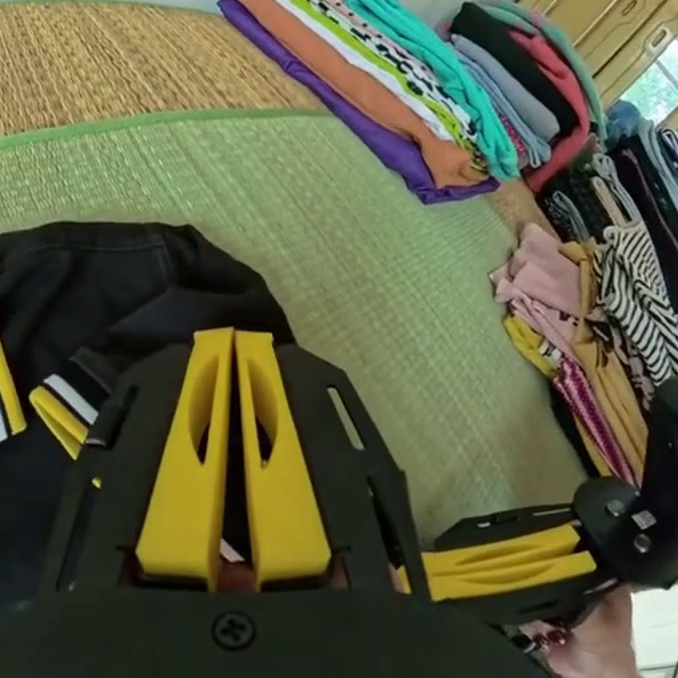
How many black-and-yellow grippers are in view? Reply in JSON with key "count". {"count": 2}
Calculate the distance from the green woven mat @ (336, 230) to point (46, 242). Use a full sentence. A string stretched from the green woven mat @ (336, 230) to point (46, 242) would measure 0.278 m.
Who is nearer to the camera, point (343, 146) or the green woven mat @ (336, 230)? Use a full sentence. Out of point (343, 146) and the green woven mat @ (336, 230), closest to the camera is the green woven mat @ (336, 230).
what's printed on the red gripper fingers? The gripper fingers are yellow, not red.
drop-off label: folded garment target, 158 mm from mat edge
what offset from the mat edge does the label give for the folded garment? The label gives 158 mm from the mat edge.
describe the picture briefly Two black grippers with yellow fingers are over a green woven mat, with a dark garment on the left and folded clothes stacked along the far and right sides.
